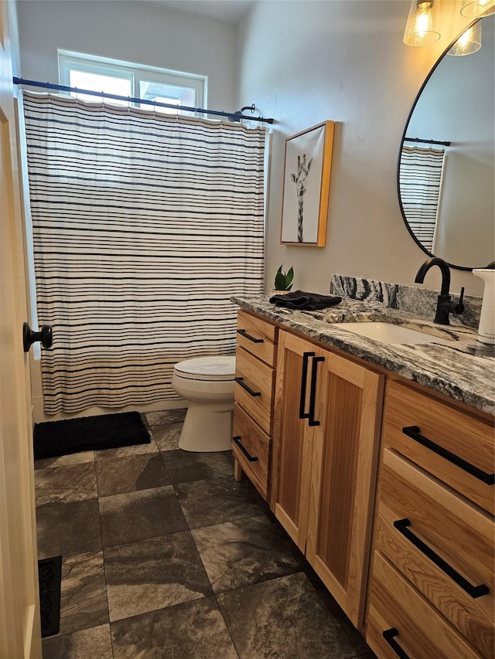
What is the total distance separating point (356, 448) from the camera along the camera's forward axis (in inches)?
46.6

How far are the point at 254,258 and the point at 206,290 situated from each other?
403mm

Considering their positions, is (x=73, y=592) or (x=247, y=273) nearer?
(x=73, y=592)

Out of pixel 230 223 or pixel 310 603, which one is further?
pixel 230 223

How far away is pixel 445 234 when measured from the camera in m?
1.58

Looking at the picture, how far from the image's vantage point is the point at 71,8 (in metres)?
2.80

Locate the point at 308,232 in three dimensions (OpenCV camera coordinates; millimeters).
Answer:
(330, -526, 2396)

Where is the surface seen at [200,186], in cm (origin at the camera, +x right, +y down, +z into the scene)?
(-30, -93, 285)

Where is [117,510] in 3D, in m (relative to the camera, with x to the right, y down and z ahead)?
(-0.57, 0.79, 1.92)

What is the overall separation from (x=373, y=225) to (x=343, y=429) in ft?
3.49

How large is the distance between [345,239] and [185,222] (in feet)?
3.79

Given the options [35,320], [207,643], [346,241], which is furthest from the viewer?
[35,320]

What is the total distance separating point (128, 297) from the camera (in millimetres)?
2799

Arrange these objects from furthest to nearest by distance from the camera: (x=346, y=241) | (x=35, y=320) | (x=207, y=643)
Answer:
(x=35, y=320), (x=346, y=241), (x=207, y=643)

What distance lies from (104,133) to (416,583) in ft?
8.69

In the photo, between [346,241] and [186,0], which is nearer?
[346,241]

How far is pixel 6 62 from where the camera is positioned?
84 cm

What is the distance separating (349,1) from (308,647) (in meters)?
2.55

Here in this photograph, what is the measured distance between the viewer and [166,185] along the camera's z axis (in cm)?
277

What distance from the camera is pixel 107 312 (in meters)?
2.76

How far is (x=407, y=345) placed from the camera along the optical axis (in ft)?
3.92

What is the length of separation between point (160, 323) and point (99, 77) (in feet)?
5.80

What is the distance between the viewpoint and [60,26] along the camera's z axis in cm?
280
